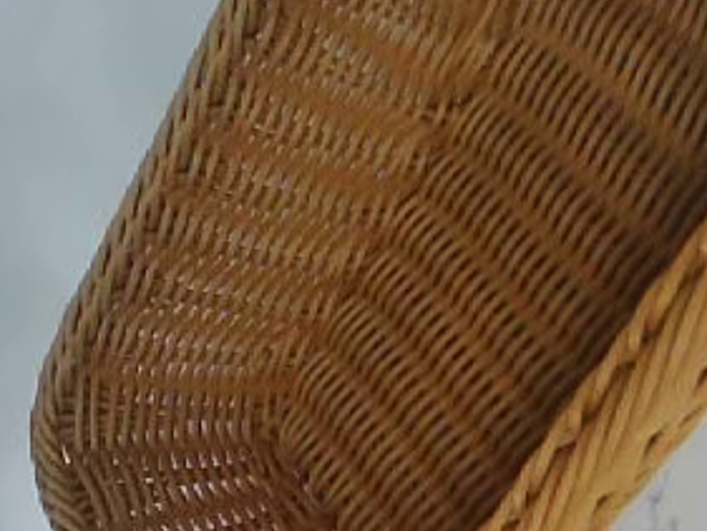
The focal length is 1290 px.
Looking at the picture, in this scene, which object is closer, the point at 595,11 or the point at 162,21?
the point at 595,11

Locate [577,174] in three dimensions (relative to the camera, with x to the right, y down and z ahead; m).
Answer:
(0.064, -0.026, 0.364)

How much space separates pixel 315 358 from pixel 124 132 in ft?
0.544

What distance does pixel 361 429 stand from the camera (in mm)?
414

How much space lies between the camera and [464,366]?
1.268 feet

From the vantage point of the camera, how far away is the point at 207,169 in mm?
388

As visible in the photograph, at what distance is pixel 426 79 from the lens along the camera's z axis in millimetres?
398

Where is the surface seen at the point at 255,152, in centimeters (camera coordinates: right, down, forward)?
(-2.9, -3.4, 39.1)

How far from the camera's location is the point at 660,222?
0.342 metres

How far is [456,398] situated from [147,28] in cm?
24.0

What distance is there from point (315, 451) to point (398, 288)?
0.210ft

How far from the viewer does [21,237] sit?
1.992ft

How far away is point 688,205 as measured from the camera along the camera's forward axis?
33.6cm

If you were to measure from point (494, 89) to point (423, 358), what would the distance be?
0.085 meters

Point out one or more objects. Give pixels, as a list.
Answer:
- basket (688, 346)

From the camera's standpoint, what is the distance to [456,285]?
1.286 feet
